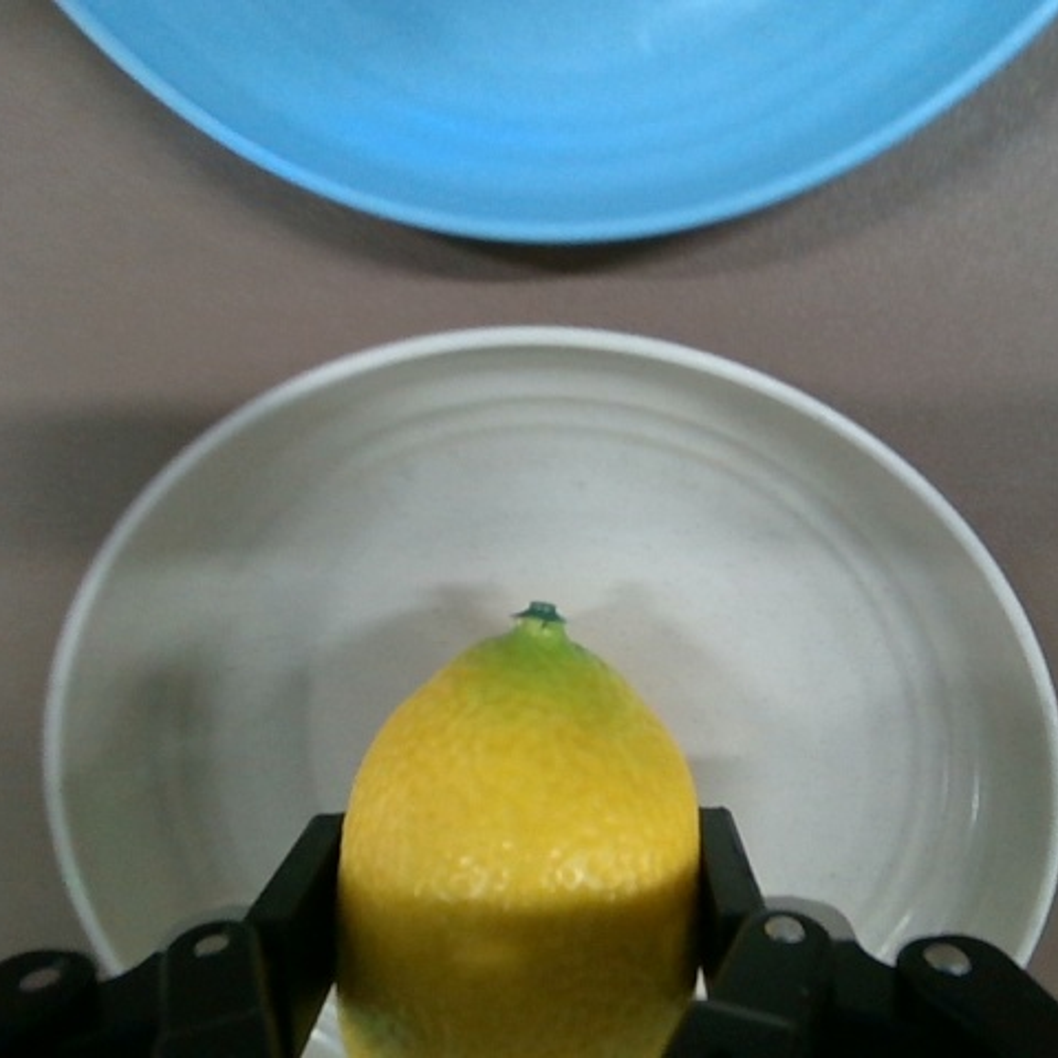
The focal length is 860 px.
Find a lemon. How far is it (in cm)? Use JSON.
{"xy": [521, 832], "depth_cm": 11.7}
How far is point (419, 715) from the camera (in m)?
0.133
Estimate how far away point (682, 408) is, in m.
0.147
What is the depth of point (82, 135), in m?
0.157
